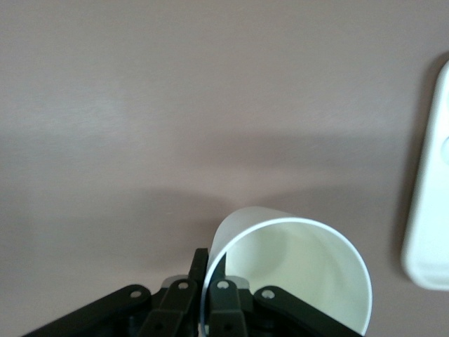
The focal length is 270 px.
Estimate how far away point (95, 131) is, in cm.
22.9
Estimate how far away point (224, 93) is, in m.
0.232
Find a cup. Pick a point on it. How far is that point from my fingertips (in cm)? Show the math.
Where the fingertips would meet: at (209, 274), depth ≈ 16.4 cm
Cup: at (271, 247), depth ≈ 21.1 cm
Forward = object depth − fingertip depth = 21.1 − 16.4 = 4.7 cm
Right of the fingertips ≈ 4.5 cm
Down from the fingertips ≈ -0.3 cm
Straight-line distance = √(forward² + right² + down²) = √(4.7² + 4.5² + (-0.3)²) = 6.5 cm
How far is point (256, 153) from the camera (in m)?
0.240
